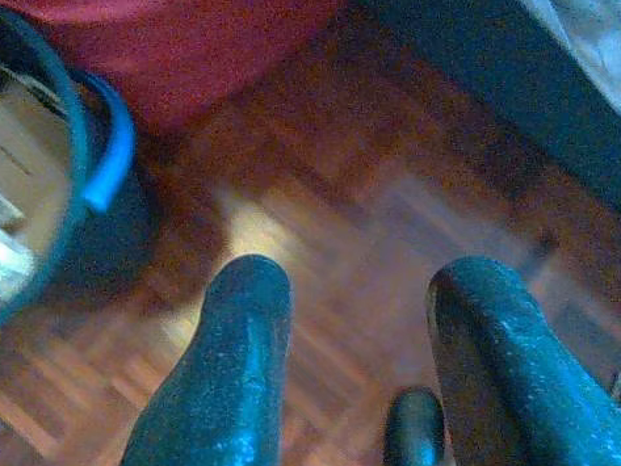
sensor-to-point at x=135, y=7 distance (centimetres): 43.1
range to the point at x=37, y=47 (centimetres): 40.4
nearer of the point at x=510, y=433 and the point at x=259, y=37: point at x=510, y=433
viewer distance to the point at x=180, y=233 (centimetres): 67.9
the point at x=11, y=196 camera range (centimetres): 50.8
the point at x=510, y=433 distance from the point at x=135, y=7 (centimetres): 45.3
